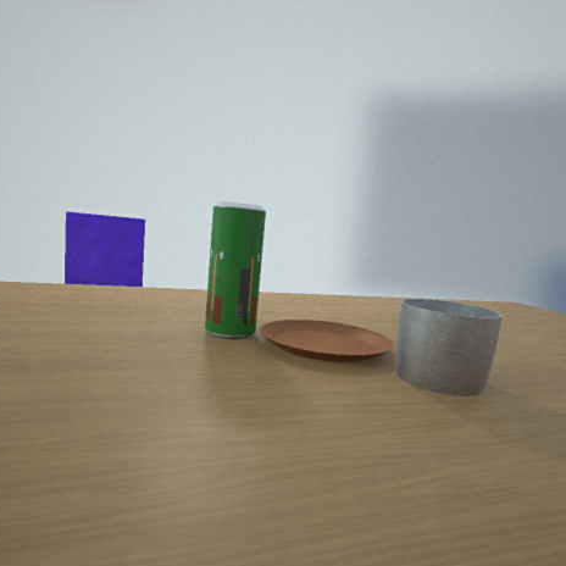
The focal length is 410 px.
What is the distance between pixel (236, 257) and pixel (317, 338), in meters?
0.123

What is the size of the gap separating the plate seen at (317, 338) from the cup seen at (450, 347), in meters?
0.012

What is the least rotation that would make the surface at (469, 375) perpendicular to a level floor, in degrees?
6

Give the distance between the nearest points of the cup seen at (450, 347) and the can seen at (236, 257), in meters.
0.142

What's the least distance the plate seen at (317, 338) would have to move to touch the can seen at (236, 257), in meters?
0.006

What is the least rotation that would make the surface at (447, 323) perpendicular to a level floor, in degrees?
1

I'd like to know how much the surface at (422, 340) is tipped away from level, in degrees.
87

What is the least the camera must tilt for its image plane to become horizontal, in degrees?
83

